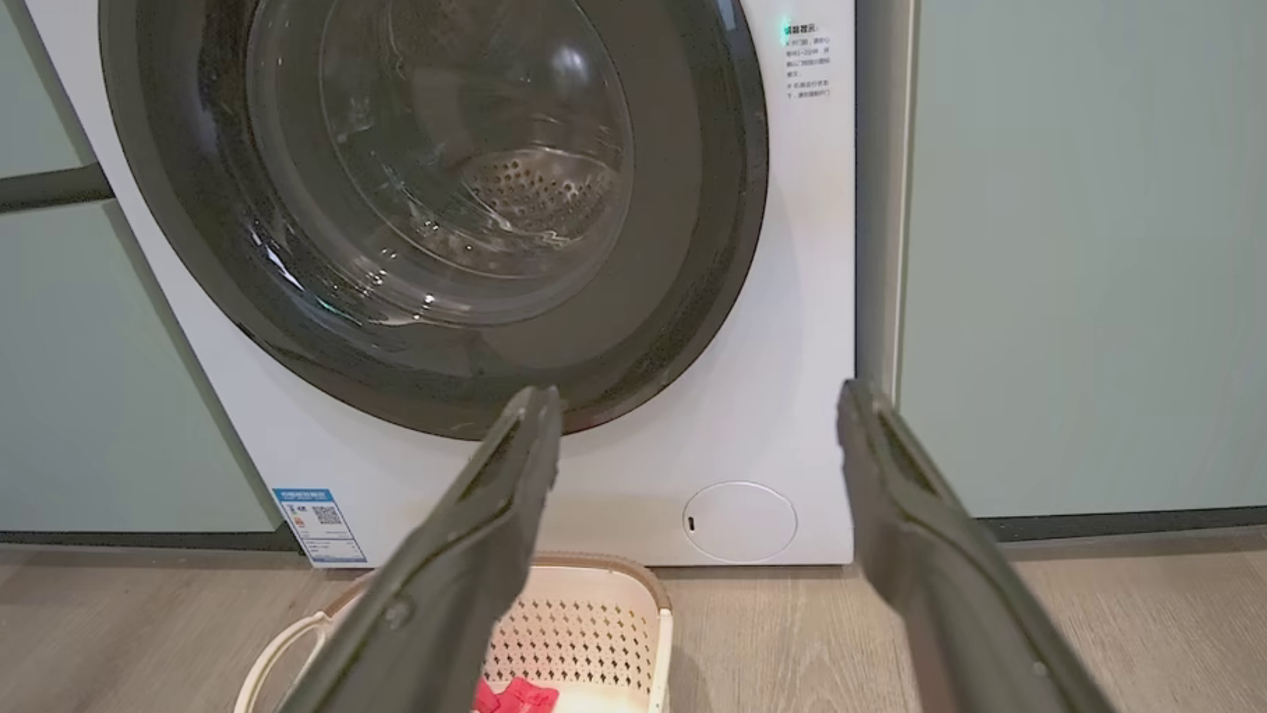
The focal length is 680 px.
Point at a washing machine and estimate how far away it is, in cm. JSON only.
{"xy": [443, 18], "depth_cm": 47.6}
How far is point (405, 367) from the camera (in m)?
0.57
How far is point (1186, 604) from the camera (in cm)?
63.5
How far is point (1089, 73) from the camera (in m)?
0.45
